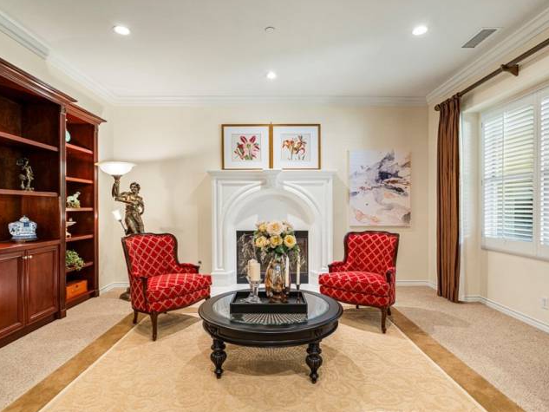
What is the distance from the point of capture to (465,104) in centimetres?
430

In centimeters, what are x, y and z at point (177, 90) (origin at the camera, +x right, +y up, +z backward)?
(-148, 176, -484)

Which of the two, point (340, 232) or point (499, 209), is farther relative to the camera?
point (340, 232)

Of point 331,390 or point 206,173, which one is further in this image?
point 206,173

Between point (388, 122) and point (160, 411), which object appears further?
point (388, 122)

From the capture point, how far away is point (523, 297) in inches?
141

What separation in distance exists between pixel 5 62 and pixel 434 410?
172 inches

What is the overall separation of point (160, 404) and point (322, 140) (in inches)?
165

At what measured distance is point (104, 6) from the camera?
2857 millimetres

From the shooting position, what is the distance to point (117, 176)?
4.52 m

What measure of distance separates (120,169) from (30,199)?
3.54 feet

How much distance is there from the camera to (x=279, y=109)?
16.9 ft

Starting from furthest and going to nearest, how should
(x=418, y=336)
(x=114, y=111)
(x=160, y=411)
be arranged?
(x=114, y=111) → (x=418, y=336) → (x=160, y=411)

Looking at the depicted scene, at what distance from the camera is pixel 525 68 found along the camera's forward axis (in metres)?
3.35

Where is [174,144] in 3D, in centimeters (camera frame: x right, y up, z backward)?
(-161, 100, -513)

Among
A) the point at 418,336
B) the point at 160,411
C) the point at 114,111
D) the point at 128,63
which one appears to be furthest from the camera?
the point at 114,111

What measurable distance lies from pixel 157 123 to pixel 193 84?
980 mm

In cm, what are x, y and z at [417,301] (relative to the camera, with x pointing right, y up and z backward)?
(196, -130, -432)

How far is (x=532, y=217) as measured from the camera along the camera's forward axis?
350 centimetres

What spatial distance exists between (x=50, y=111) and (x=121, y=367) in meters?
2.96

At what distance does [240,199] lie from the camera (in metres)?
4.98

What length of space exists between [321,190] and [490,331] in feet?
9.08

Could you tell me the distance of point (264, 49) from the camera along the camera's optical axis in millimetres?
3620
